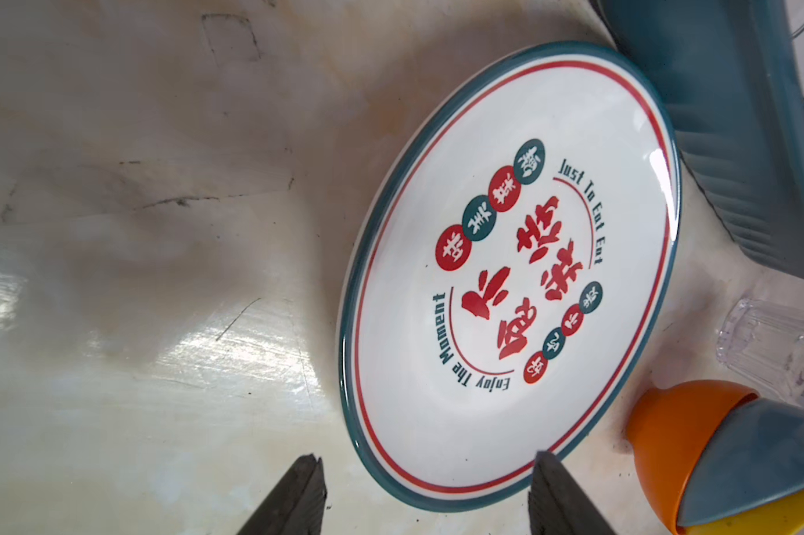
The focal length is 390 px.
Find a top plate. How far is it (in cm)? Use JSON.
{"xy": [511, 262], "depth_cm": 18.0}
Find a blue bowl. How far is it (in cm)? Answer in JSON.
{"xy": [774, 451], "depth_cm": 22.8}
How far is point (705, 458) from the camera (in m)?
0.246
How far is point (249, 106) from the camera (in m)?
0.113
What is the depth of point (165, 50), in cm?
10.0
